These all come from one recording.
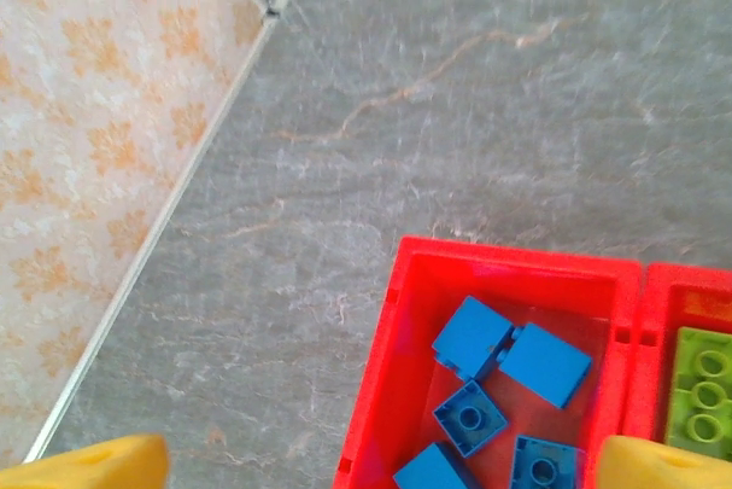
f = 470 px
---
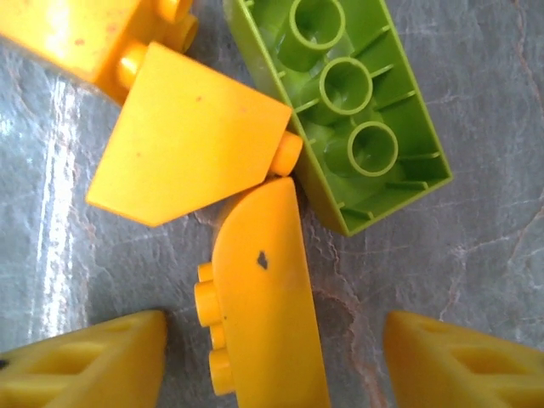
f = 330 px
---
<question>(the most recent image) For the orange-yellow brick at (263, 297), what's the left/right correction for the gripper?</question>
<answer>0.3 cm left</answer>
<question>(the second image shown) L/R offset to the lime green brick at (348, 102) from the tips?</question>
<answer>1.8 cm right</answer>
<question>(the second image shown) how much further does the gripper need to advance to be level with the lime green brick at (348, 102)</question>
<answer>1.9 cm</answer>
